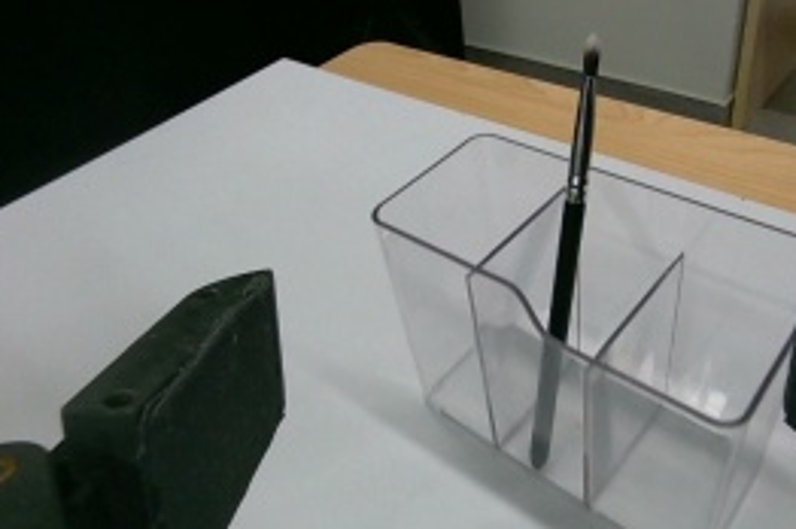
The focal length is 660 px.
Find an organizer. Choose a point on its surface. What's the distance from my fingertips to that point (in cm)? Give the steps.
Where the fingertips would meet: at (527, 302), depth ≈ 11.2 cm
Organizer: at (672, 357), depth ≈ 24.4 cm
Ahead = object depth − fingertip depth = 24.4 − 11.2 = 13.2 cm
Right of the fingertips ≈ 6.4 cm
Down from the fingertips ≈ 2.8 cm
Straight-line distance = √(ahead² + right² + down²) = √(13.2² + 6.4² + 2.8²) = 14.9 cm
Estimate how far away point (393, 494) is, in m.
0.253
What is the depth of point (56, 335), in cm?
34.0
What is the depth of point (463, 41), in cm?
161.2
